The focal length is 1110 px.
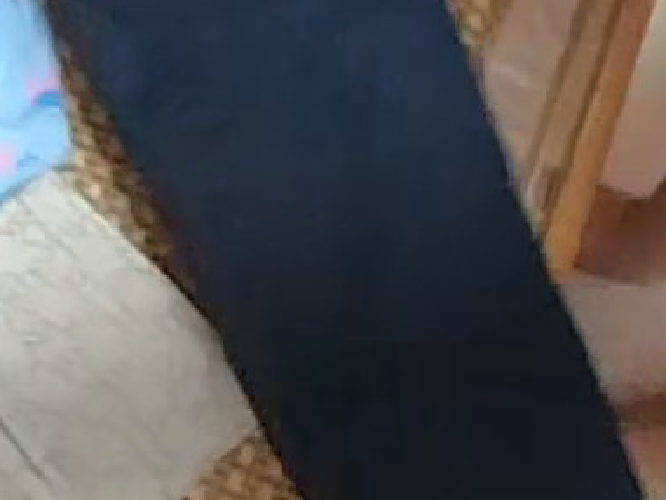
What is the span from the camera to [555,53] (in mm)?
734

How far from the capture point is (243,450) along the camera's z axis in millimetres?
645

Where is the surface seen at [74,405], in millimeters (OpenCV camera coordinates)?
(-143, 86, 610)

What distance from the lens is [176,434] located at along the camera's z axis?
62.4cm

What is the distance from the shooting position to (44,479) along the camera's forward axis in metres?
0.583

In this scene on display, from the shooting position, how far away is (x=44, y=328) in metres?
0.620

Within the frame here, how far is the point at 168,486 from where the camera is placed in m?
0.622

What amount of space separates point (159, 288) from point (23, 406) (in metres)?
0.101

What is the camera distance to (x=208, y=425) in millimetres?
632

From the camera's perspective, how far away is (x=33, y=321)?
619mm

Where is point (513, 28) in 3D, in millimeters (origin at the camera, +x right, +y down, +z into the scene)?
(114, -142, 727)

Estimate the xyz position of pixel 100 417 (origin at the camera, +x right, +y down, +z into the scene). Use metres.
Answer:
(-0.128, 0.093, 0.612)

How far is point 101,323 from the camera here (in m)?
0.628
